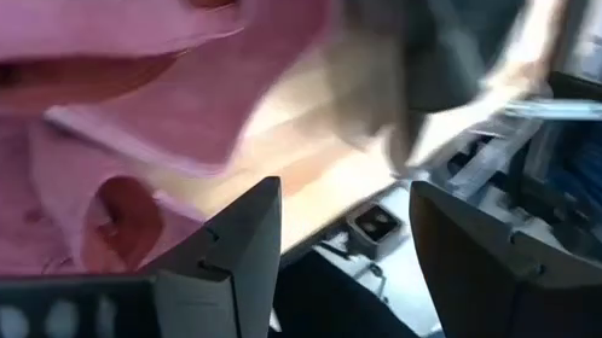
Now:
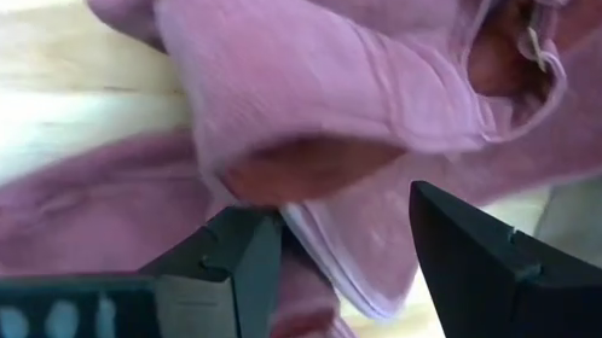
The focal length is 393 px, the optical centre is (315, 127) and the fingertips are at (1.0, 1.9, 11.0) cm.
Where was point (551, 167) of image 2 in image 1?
[295, 42]
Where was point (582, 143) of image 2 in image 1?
[300, 17]
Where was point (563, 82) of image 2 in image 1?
out of view
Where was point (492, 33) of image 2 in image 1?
out of view
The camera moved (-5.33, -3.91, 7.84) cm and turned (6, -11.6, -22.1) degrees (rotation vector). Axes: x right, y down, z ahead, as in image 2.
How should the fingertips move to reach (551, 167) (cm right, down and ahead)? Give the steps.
In image 1: (295, 42)
Lens distortion: small
Corrected for the turn = (295, 42) rotated by (-6, 11.6, 22.1) degrees = (399, 96)
Disparity in x = 399 - 551 = -152 px
Pixels from centre = 399 - 315 = 84 px
Depth = (focal length × move right - pixels from centre × move ahead) / disparity = (393 × (-5.33) - 84 × 7.84) / (-152) = (-2094.69 - 658.56) / (-152) = -2753.25 / (-152) = 18.1 cm
Right of the camera = (x - centre x) × depth / focal length = (551 - 315) × 18.1 / 393 = 10.9 cm
Down from the camera = (y - centre y) × depth / focal length = (167 - 127) × 18.1 / 393 = 1.8 cm
From the fingertips = (right, down, depth) - fingertips = (10.9, 1.8, 18.1) - (1.0, 1.9, 11.0) = (9.9, -0.1, 7.1) cm
Between the fingers? no
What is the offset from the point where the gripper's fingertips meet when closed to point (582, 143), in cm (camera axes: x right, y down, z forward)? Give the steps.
In image 1: (300, 17)
Lens distortion: small
Corrected for the turn = (300, 17) rotated by (-6, 11.6, 22.1) degrees = (413, 75)
Disparity in x = 413 - 582 = -169 px
Pixels from centre = 413 - 315 = 98 px
Depth = (focal length × move right - pixels from centre × move ahead) / disparity = (393 × (-5.33) - 98 × 7.84) / (-169) = (-2094.69 - 768.32) / (-169) = -2863.01 / (-169) = 16.9 cm
Right of the camera = (x - centre x) × depth / focal length = (582 - 315) × 16.9 / 393 = 11.5 cm
Down from the camera = (y - centre y) × depth / focal length = (143 - 127) × 16.9 / 393 = 0.7 cm
From the fingertips = (right, down, depth) - fingertips = (11.5, 0.7, 16.9) - (1.0, 1.9, 11.0) = (10.5, -1.2, 5.9) cm
Between the fingers? no
